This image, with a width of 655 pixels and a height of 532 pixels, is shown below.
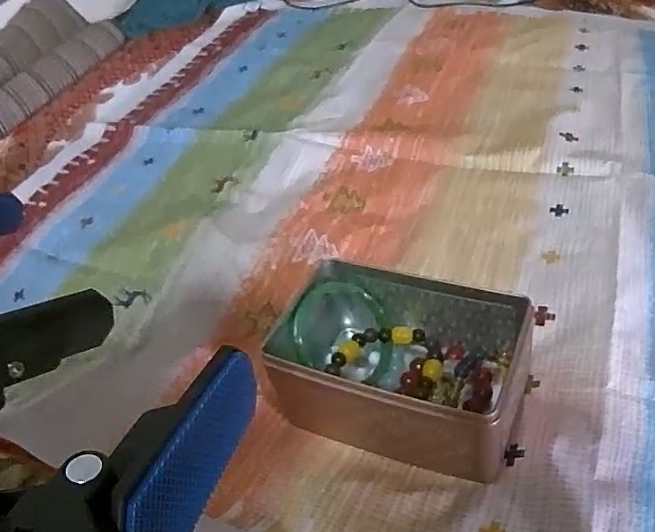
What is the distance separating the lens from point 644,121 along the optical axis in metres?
0.50

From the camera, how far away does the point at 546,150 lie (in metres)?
0.50

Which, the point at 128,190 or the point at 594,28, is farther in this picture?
the point at 594,28

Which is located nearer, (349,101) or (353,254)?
(353,254)

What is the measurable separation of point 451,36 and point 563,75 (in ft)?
0.62

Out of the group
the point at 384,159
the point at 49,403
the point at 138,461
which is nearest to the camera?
the point at 138,461

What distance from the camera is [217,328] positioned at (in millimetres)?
414

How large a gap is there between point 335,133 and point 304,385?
34.7cm

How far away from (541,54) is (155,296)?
0.55 meters

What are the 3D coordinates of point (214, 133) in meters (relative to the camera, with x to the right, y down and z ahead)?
(-0.138, -0.151, 0.633)

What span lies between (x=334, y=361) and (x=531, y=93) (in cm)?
41.6

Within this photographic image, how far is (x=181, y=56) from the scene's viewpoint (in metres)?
0.85

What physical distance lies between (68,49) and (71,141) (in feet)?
0.94

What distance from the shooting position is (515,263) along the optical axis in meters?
0.41

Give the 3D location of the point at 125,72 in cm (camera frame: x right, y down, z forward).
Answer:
(-35.7, -30.6, 84.7)

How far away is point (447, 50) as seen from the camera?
685 mm

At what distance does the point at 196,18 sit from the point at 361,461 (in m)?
0.91

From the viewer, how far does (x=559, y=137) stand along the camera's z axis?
50.7cm

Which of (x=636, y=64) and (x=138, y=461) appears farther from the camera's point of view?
(x=636, y=64)

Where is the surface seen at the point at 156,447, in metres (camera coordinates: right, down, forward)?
(-0.031, 0.031, 0.089)

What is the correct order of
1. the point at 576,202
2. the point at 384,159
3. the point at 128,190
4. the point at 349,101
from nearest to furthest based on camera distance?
the point at 576,202
the point at 384,159
the point at 128,190
the point at 349,101

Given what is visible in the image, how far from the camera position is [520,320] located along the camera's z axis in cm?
31.2

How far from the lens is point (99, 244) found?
524 mm
